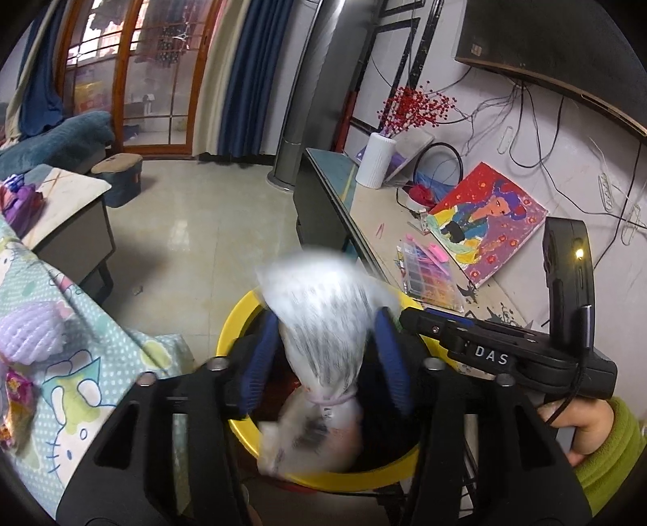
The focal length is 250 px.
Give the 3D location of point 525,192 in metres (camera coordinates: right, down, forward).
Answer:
(0.565, -0.183, 0.506)

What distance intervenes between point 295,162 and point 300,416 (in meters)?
1.645

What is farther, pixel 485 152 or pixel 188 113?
pixel 188 113

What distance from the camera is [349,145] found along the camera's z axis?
5.213ft

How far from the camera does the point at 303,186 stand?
1080mm

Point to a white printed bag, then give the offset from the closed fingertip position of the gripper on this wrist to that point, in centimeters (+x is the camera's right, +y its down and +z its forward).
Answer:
(320,348), offset (-0.1, 0.5, -2.6)

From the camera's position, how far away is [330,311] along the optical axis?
111mm

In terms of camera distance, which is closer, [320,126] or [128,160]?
[128,160]

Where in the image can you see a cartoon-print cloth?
(87, 337)

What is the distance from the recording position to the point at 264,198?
4.932ft

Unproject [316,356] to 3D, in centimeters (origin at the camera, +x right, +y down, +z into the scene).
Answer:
(-0.3, 4.3, 10.3)

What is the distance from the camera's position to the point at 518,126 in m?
0.489

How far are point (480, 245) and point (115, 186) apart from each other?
166.7 centimetres

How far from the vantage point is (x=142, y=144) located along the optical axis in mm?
1634

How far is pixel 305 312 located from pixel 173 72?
231.0 centimetres

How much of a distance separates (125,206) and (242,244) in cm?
80.2

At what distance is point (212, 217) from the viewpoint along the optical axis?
121.7cm

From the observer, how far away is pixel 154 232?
1.010 metres

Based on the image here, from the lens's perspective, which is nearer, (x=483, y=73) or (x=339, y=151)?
(x=483, y=73)
